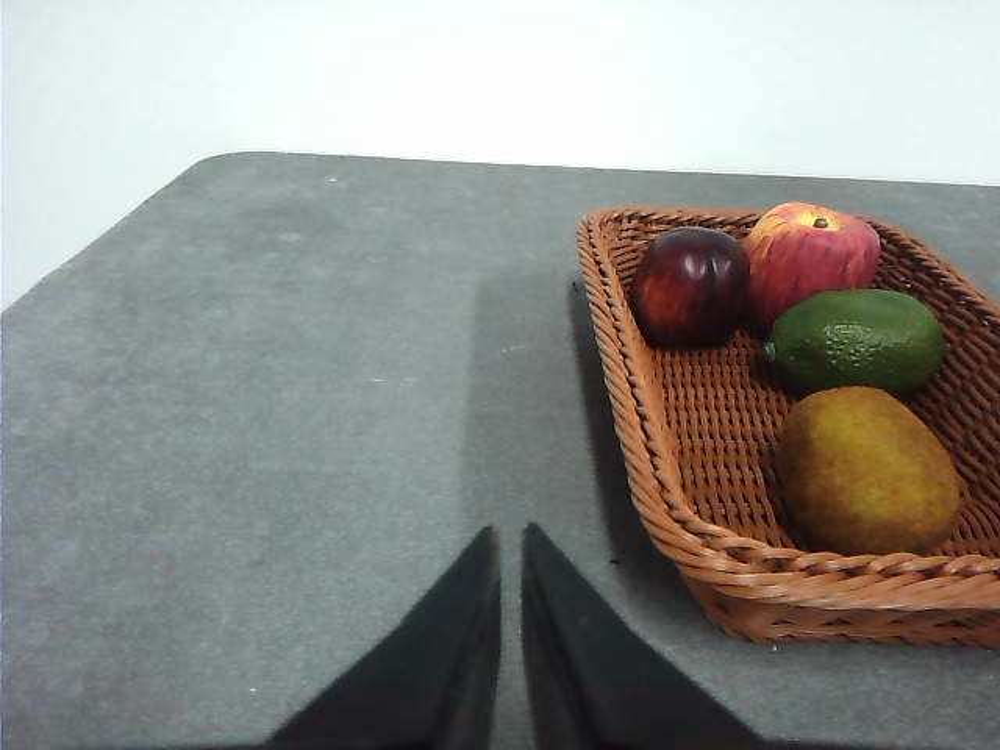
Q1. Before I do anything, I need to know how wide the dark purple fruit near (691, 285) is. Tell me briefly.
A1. I'd estimate 6.0 centimeters.

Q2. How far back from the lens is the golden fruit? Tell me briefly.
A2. The golden fruit sits about 24.8 centimeters away.

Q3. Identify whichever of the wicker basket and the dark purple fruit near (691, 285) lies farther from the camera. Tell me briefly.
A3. the dark purple fruit

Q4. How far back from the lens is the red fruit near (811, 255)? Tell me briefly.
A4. Looks like 36.5 centimeters.

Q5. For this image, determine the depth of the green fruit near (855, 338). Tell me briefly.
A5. Estimated at 32.7 centimeters.

